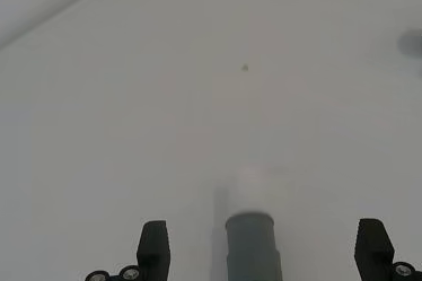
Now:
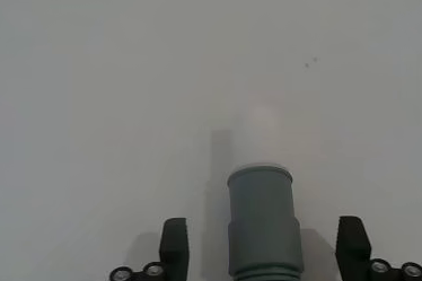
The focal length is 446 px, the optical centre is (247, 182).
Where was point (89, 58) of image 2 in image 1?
[118, 140]
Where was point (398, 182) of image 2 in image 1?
[359, 217]
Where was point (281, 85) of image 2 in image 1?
[265, 150]
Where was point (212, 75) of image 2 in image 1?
[212, 146]
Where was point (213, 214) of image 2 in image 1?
[216, 252]
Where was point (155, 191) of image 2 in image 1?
[171, 237]
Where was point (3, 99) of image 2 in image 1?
[54, 176]
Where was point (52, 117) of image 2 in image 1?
[91, 187]
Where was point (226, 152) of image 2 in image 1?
[224, 205]
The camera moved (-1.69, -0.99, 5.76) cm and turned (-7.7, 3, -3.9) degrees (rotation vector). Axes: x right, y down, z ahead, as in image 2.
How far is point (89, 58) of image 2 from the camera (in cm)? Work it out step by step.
In image 1: (118, 140)
Lens distortion: small
With the camera's turn undone = (118, 140) rotated by (7.7, -3, 3.9) degrees = (94, 67)
Disparity in y = 67 − 58 = 9 px, too small to triangulate
Depth ≈ 22.8 cm
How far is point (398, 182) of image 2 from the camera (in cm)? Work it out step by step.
In image 1: (359, 217)
Lens distortion: small
With the camera's turn undone = (359, 217) rotated by (7.7, -3, 3.9) degrees = (334, 164)
Disparity in x = 334 − 398 = -64 px
Pixels from centre = 334 − 247 = 87 px
Depth = (focal length × move right − pixels from centre × move ahead) ÷ disparity = (446 × (-1.69) − 87 × 5.76) ÷ (-64) = (-753.74 − 501.12) ÷ (-64) = -1254.86 ÷ (-64) = 19.6 cm
